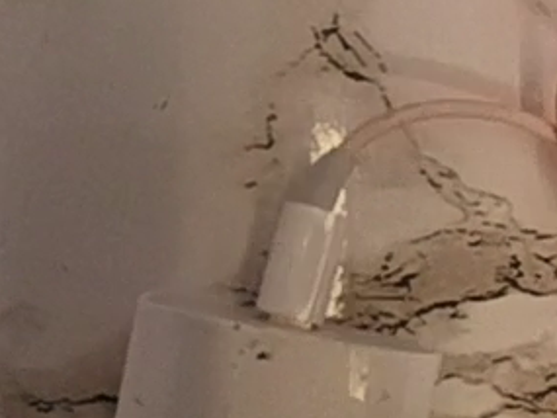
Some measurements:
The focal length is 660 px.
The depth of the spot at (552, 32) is 12 cm.
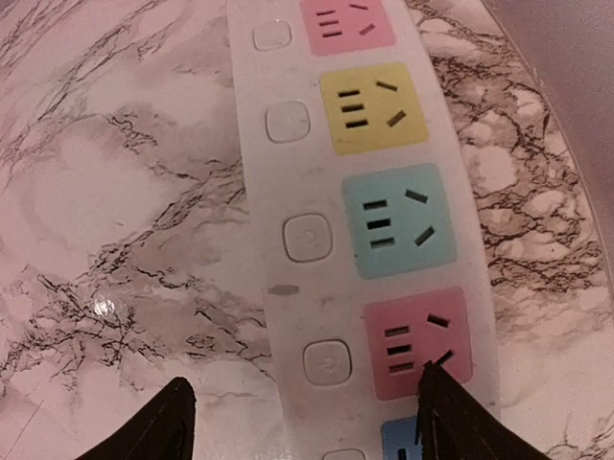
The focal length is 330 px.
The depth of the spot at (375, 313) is 10 cm.
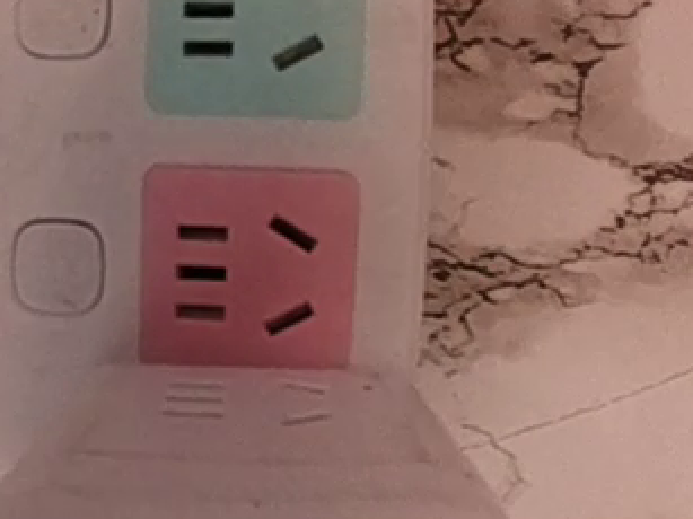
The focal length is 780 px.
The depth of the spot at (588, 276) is 17 cm.
